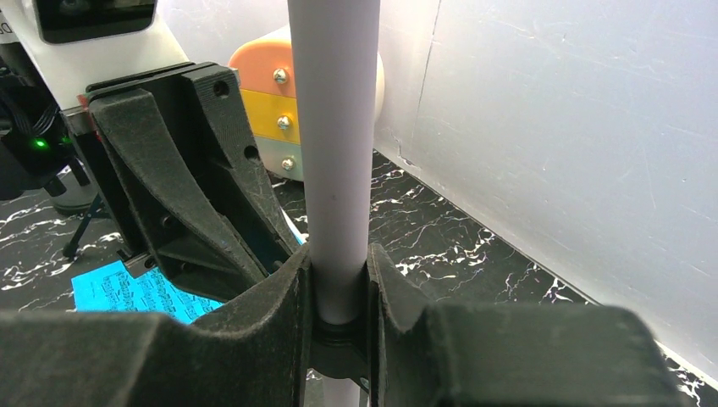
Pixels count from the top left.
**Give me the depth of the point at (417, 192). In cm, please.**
67.2 cm

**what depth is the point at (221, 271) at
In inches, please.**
6.8 in

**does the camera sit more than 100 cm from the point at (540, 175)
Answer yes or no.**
No

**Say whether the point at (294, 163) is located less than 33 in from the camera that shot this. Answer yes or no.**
Yes

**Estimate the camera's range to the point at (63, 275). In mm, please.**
507 mm

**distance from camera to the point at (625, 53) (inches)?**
15.6 in

